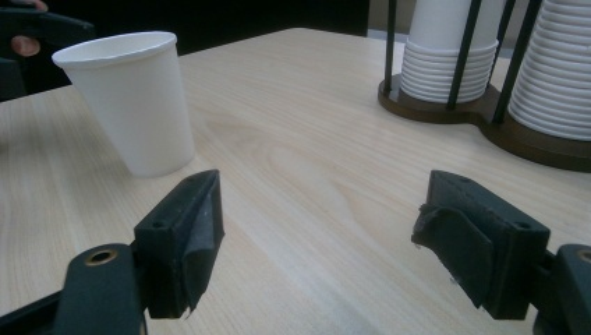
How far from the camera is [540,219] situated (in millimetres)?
167

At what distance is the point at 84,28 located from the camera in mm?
259

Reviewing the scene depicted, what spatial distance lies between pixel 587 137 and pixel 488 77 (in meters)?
0.091

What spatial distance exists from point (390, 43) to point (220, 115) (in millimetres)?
177

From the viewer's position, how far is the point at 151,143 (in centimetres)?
21.5

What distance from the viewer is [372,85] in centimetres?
34.2

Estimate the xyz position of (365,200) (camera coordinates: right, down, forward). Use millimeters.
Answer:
(45, 21, 192)

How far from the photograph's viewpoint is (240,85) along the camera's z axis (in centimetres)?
37.4

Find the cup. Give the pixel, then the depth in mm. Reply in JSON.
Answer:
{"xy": [131, 105], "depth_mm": 197}

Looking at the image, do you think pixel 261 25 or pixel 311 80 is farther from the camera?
pixel 261 25

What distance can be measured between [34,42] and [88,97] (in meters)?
0.114

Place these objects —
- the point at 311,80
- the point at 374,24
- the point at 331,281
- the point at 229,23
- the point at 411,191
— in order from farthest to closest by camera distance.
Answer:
the point at 374,24 → the point at 229,23 → the point at 311,80 → the point at 411,191 → the point at 331,281

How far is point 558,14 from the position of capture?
0.190 meters

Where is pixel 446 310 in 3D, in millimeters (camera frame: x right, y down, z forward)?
(66, 62, 131)

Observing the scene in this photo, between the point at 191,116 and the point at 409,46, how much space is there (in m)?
0.221

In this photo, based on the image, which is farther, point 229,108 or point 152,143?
point 229,108

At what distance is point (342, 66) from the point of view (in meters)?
0.407

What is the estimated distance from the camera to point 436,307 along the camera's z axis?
0.434ft
